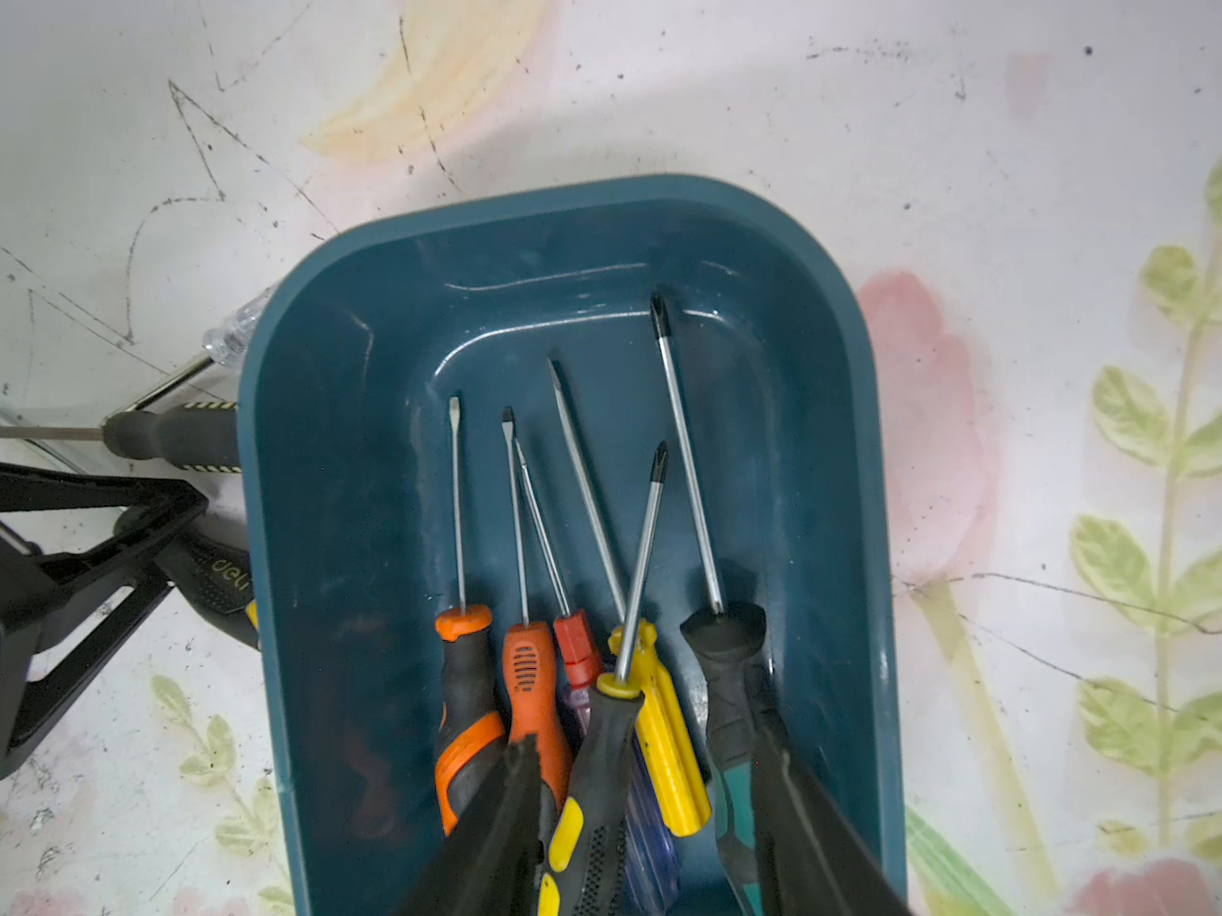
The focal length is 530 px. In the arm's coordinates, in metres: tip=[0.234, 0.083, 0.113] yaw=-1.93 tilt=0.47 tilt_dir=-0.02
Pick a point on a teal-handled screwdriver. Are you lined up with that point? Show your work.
Teal-handled screwdriver: pixel (724, 628)
Where the gripper would land: (685, 627)
Offset right in the image ~ 0.013 m
Offset up in the image ~ 0.000 m
Image right, in the arm's axes = (cos(yaw), sin(yaw)) = (cos(-1.93), sin(-1.93)) = (-0.352, -0.936)
Image up, in the arm's axes = (-sin(yaw), cos(yaw)) = (0.936, -0.352)
Move = offset right * image right + offset up * image up = 0.013 * (-0.352, -0.936) + 0.000 * (0.936, -0.352) = (-0.005, -0.012) m
New position = tip + move = (0.234, 0.083) + (-0.005, -0.012) = (0.229, 0.071) m
Length of the move = sqrt((-0.005)**2 + (-0.012)**2) = 0.013 m
Lined up (within 0.02 m)? 0.013 < 0.02, so yes
